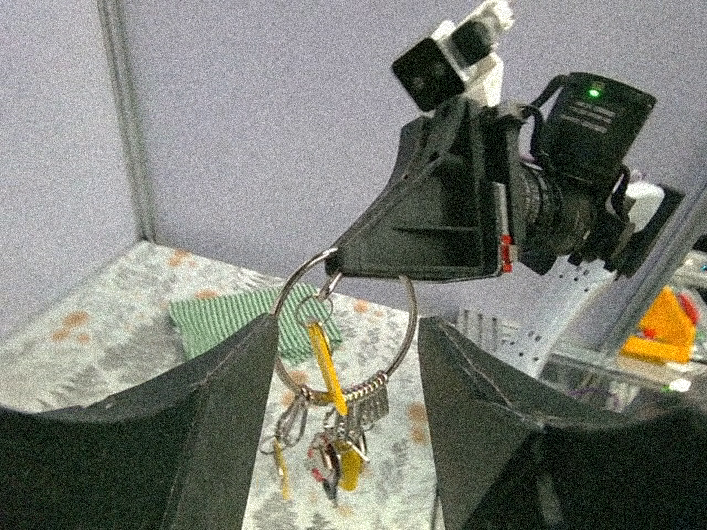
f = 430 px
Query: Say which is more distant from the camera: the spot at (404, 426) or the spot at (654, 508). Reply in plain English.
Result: The more distant is the spot at (404, 426).
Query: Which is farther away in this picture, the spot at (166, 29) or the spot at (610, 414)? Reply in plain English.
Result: It would be the spot at (166, 29).
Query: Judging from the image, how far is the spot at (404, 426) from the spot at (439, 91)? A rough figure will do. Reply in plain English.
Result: About 52 cm, straight-line.
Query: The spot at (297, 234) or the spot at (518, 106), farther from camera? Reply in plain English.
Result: The farther one is the spot at (297, 234).
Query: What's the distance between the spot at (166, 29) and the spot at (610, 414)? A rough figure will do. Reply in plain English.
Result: About 90 cm, straight-line.
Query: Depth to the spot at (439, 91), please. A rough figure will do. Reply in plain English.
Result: The depth is 27 cm.
